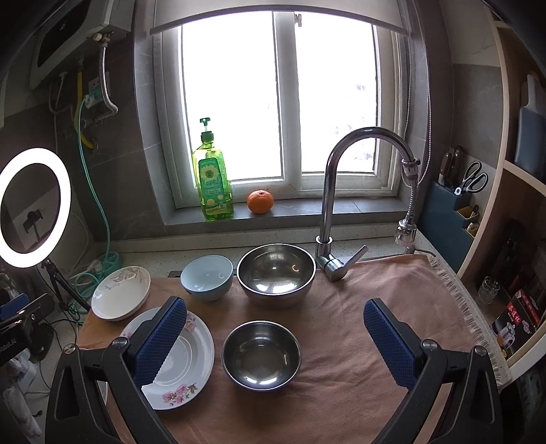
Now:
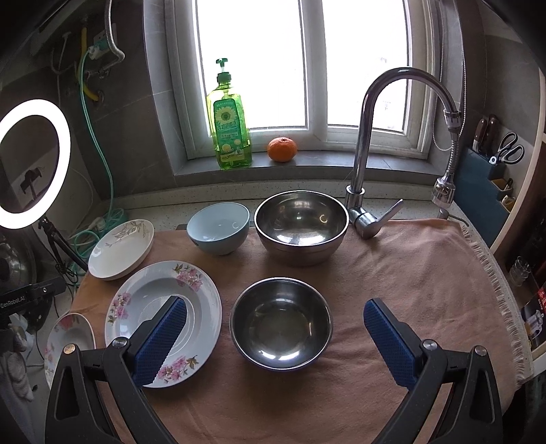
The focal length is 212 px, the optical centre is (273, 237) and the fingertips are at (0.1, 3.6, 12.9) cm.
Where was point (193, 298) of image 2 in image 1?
[189, 337]
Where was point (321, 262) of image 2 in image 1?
[294, 305]
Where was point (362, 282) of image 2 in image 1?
[330, 319]
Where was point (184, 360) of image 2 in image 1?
[186, 387]
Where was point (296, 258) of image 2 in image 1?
[271, 304]
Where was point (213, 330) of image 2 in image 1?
[207, 363]
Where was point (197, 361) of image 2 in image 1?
[196, 387]
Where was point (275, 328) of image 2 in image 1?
[257, 360]
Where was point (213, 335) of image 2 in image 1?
[208, 367]
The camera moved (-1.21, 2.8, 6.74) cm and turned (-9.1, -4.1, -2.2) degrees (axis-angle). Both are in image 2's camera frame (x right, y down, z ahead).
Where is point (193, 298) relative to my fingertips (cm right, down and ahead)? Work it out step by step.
Match in image 1: (189, 337)
Lens distortion: too large to triangulate
Depth by eye ~ 28.0 cm
Right of the camera ~ -11.6 cm
Down from the camera ~ 8.8 cm
From the fingertips = (right, down, depth) - fingertips = (-11.6, 8.8, 28.0) - (0.1, 3.6, 12.9) = (-11.7, 5.2, 15.1) cm
Between the fingers? no
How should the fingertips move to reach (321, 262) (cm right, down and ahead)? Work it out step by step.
Match in image 1: (294, 305)
Lens distortion: small
With the camera's turn undone = (294, 305) rotated by (9.1, 4.1, 2.2) degrees = (306, 271)
Shift in x = 306 - 321 = -15 px
Pixels from centre = 306 - 273 = 33 px
Depth = (focal length * move right - pixels from centre * move ahead) / shift = (212 * (-1.21) - 33 * 6.74) / (-15) = (-256.52 - 222.42) / (-15) = -478.94 / (-15) = 31.9 cm
Right of the camera ~ 7.4 cm
Down from the camera ~ 3.9 cm
From the fingertips = (right, down, depth) - fingertips = (7.4, 3.9, 31.9) - (0.1, 3.6, 12.9) = (7.3, 0.3, 19.0) cm
Between the fingers? no
